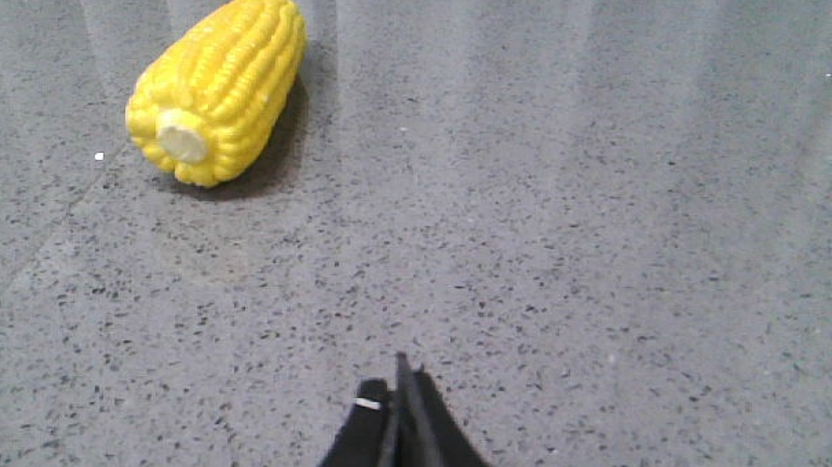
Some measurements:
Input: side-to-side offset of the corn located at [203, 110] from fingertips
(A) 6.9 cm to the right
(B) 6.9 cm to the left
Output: B
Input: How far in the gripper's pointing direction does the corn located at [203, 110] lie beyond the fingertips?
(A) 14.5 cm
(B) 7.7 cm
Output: A
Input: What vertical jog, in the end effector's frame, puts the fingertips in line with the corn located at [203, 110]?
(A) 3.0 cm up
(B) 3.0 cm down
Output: A
